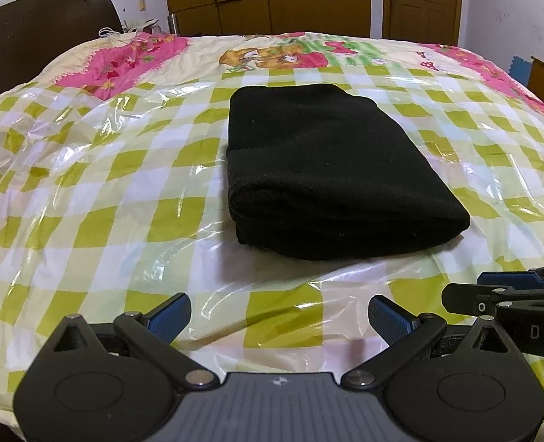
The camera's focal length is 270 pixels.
Estimate the distance from the camera to point <136, 346>.
1) 2.8 inches 2) 1.9 inches
=> 1
I'd like the distance from the camera to point <380, 334>.
1) 13.9 inches 2) 4.7 inches 3) 2.8 inches 4) 8.1 inches
=> 2
Which of these is closer to the viewer: point <146, 339> or point <408, 77>?
1) point <146, 339> 2) point <408, 77>
=> 1
How far away from the viewer does point <250, 334> sit?
1) 7.1 inches 2) 3.8 inches 3) 2.0 inches
=> 1
